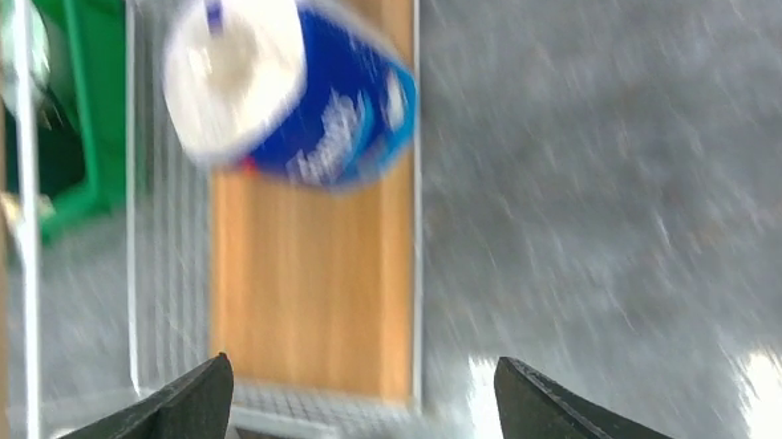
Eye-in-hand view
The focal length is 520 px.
> With respect to the gripper, is the wooden board at column 311, row 268 located on the left or on the right? Reply in plain English.
Relative to the end effector, the wooden board at column 311, row 268 falls on the left.
> Question for the scene: gripper goes 40 cm ahead in its facing direction — is the wooden board at column 311, row 268 still beyond it? (yes/no)
No.
